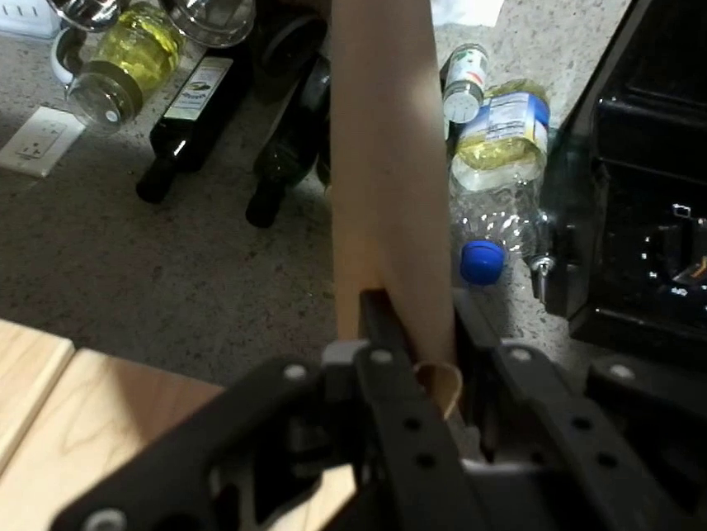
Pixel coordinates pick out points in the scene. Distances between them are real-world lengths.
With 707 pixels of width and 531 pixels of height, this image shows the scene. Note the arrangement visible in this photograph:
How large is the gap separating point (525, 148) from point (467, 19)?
159mm

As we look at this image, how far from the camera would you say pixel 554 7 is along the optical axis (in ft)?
2.24

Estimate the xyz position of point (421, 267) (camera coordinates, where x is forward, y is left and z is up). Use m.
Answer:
(0.164, -0.018, 0.000)

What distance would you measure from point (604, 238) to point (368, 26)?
0.46 metres

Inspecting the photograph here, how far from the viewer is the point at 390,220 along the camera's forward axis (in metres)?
0.17

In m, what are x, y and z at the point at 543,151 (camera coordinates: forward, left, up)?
(0.701, -0.212, 0.128)

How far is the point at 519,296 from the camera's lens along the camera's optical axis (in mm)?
669

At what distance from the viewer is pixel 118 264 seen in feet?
2.00

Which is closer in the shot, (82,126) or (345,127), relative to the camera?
(345,127)

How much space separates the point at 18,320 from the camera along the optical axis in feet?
1.81

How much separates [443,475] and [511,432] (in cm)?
4.1

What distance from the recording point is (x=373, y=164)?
0.578ft

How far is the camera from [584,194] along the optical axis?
668 mm

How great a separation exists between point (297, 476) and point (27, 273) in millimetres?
563

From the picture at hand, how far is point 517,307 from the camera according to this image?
661mm

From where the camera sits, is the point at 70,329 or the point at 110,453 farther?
the point at 70,329

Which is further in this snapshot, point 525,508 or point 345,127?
point 345,127
